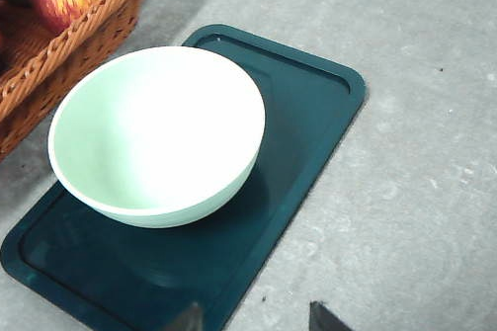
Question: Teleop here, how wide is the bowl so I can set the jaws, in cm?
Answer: 12.9 cm

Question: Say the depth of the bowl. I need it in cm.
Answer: 32.6 cm

